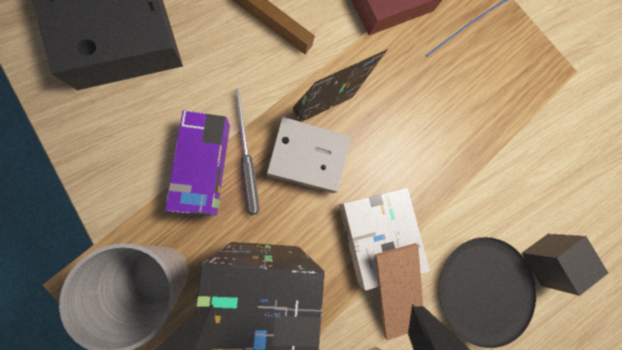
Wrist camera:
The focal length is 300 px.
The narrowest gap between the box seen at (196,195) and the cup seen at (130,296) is 3.5 cm.
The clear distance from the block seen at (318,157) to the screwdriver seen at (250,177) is 1.4 cm.
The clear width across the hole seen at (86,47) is 1.8 cm.
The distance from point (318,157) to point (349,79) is 9.2 cm.
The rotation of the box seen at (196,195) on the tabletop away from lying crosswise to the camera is 84°.
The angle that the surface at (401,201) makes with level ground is 0°.
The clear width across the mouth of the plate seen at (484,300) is 13.0 cm.
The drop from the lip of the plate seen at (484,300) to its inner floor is 0.7 cm.
